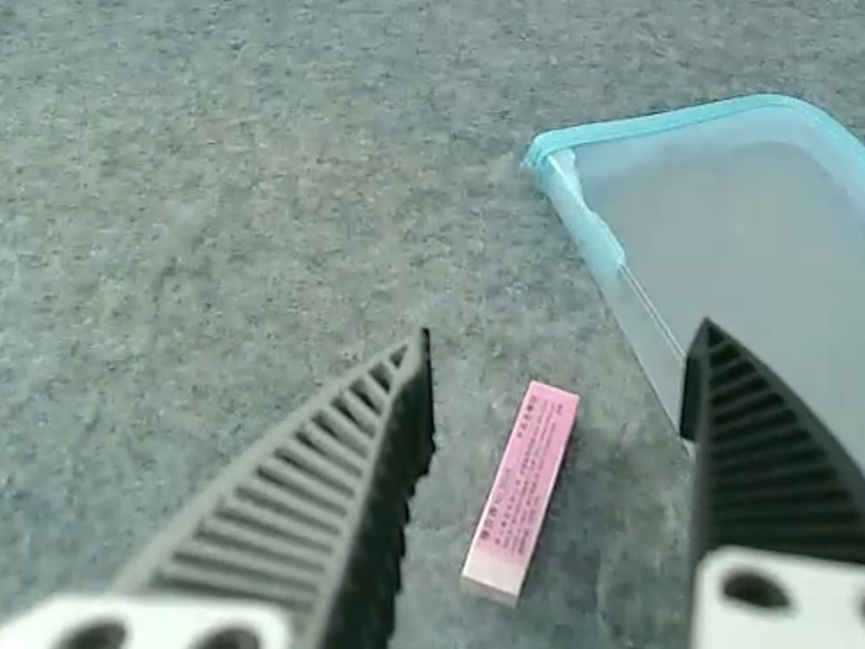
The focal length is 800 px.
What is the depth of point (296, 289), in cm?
25.9
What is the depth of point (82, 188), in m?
0.28
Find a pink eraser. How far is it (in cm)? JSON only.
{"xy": [521, 489], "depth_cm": 20.7}
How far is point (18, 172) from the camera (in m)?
0.29
